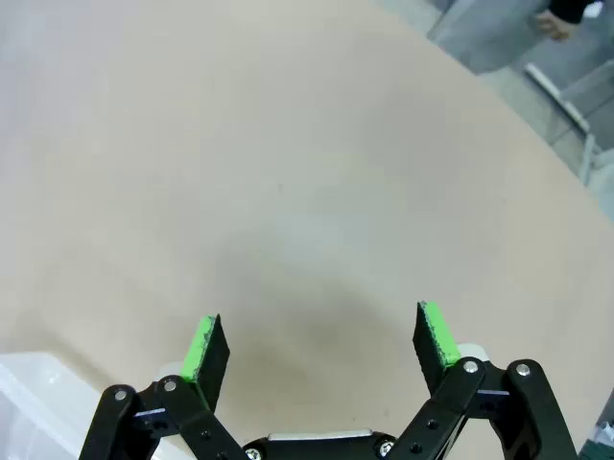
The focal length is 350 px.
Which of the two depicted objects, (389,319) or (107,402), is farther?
(389,319)

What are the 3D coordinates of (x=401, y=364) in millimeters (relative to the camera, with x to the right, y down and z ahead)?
(69, 93, 236)

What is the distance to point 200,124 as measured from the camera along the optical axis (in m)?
0.24

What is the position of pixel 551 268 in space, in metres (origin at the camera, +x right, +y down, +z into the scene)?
(0.222, 0.029, 0.262)

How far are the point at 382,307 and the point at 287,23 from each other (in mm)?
239

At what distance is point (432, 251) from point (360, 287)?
6.2 cm

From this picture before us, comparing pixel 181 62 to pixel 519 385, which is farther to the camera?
pixel 181 62

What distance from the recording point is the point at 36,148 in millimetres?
217

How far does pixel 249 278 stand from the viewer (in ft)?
0.75

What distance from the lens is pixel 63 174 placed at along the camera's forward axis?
21.9 centimetres

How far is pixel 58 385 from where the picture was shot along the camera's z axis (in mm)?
201

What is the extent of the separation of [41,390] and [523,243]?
0.42m

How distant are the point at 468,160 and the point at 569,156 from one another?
1658mm

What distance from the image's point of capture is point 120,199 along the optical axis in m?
0.22

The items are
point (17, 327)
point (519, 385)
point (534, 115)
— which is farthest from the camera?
point (534, 115)

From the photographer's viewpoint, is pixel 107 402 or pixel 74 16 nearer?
pixel 107 402

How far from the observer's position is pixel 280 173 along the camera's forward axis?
0.24 metres

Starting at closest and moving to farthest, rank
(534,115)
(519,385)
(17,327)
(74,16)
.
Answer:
(519,385) → (17,327) → (74,16) → (534,115)

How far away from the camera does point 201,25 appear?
244 mm

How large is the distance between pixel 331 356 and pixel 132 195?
179mm

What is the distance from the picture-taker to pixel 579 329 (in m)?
0.26

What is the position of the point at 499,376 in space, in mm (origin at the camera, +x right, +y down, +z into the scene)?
(60, 43, 91)

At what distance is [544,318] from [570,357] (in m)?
0.06
